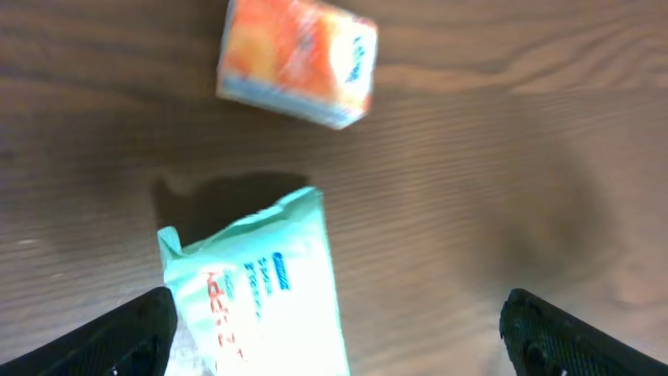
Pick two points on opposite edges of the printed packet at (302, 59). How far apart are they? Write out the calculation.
Actual span ≈ 7.3 cm
Edges: (222, 43), (371, 73)
Span in pixels = √((371 − 222)² + (73 − 43)²) = 152 px
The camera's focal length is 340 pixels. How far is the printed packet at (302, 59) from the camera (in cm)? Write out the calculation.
Depth = focal length × actual span ÷ span in pixels = 340 × 7.3 ÷ 152 = 16.3 cm
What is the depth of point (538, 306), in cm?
7.9
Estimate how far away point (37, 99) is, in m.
0.136
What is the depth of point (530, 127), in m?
0.265
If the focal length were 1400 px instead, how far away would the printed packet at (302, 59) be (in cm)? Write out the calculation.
Depth = focal length × actual span ÷ span in pixels = 1400 × 7.3 ÷ 152 = 67.2 cm
